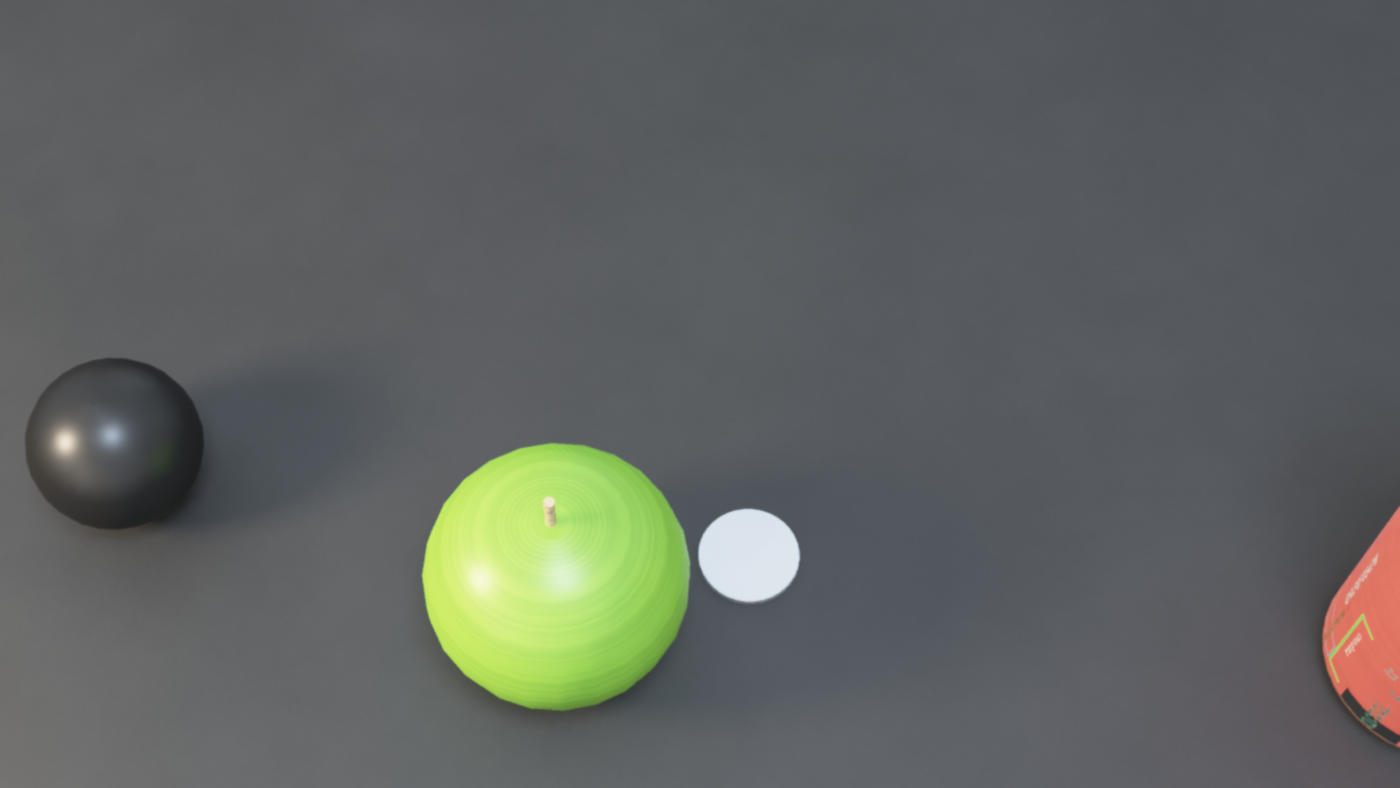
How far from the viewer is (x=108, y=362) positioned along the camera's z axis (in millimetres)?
488

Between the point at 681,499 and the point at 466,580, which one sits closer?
the point at 466,580

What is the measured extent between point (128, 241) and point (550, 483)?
171 mm

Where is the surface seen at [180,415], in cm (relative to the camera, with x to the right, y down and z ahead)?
(-12.7, 0.5, 48.7)

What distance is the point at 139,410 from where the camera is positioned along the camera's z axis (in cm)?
47.8

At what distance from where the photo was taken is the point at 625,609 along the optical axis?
1.462 ft

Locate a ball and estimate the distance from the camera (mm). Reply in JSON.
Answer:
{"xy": [114, 443], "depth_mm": 474}

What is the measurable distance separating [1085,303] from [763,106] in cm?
11.0

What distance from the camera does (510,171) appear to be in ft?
1.850

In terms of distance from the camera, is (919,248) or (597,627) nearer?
(597,627)

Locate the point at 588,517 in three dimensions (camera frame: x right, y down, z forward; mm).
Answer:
(-25, 28, 447)

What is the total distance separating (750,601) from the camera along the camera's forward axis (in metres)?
0.498

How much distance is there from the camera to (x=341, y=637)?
19.43 inches

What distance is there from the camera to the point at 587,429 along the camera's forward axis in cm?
52.3

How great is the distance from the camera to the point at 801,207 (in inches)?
22.02

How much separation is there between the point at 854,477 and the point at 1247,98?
0.173m

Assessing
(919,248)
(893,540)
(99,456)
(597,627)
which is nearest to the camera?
(597,627)

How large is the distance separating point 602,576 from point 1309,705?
0.181 metres
